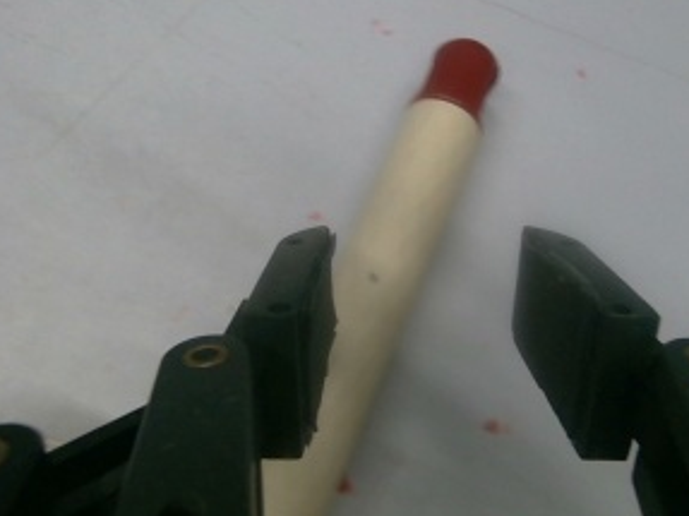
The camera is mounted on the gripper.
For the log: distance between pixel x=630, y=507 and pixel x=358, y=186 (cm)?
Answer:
Best guess: 11 cm.
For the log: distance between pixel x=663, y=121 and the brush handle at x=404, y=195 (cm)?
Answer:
Best guess: 10 cm.
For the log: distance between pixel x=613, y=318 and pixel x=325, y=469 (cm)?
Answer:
Best guess: 8 cm.
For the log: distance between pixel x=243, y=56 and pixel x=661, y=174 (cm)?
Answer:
Best guess: 15 cm.
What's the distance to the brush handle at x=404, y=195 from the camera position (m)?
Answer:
Around 0.15 m.
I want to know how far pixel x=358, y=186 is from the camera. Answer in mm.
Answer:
Its depth is about 164 mm.
